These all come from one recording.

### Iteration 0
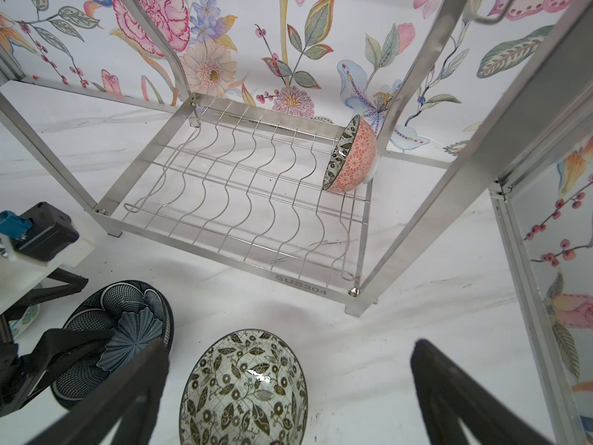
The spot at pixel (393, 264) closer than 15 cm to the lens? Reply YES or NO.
NO
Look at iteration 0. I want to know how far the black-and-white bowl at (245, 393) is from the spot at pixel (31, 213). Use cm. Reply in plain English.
Straight-line distance, the black-and-white bowl at (245, 393) to the spot at pixel (31, 213): 25.7 cm.
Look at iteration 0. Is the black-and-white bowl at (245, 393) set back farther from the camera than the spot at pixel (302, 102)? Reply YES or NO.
NO

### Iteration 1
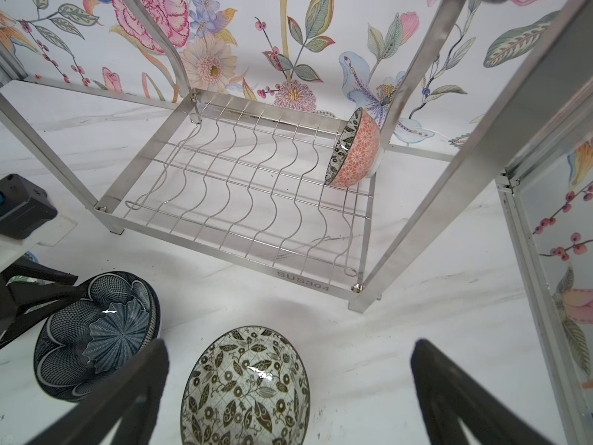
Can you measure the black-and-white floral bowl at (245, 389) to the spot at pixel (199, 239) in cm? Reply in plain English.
The 3D distance between the black-and-white floral bowl at (245, 389) and the spot at pixel (199, 239) comes to 20.5 cm.
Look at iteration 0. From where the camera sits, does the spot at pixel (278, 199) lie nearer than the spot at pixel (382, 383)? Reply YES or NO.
NO
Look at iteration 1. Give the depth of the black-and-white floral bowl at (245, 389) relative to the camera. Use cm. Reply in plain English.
The estimated depth of the black-and-white floral bowl at (245, 389) from the camera is 27.5 cm.
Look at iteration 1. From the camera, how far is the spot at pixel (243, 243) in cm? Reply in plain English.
As far as I can tell, the spot at pixel (243, 243) is 38.5 cm from the camera.
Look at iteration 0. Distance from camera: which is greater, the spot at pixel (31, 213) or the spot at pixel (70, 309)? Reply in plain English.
Comparing the spot at pixel (70, 309) and the spot at pixel (31, 213), the more distant object is the spot at pixel (70, 309).
